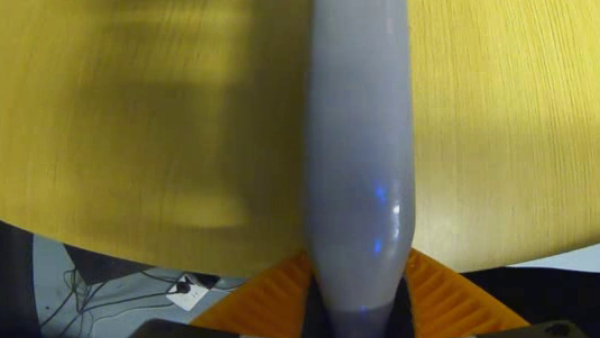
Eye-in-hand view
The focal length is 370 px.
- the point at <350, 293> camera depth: 10.0 cm
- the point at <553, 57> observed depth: 18.2 cm
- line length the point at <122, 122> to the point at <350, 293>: 15.2 cm
